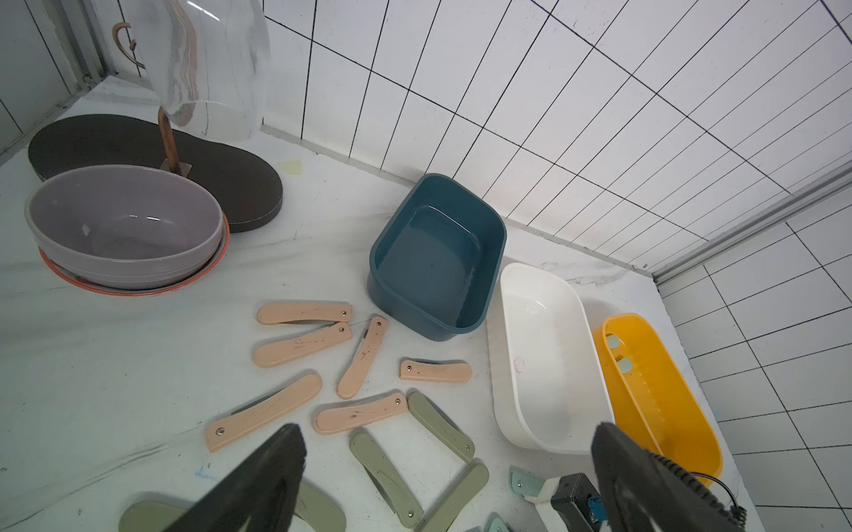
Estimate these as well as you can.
* **left/right shift for the grey ceramic bowl seen at (125, 224) (cm; count left as positive):** 28.9
* **the grey ceramic bowl seen at (125, 224) ahead of fingertips along the gripper's pointing direction (cm):** 19.9
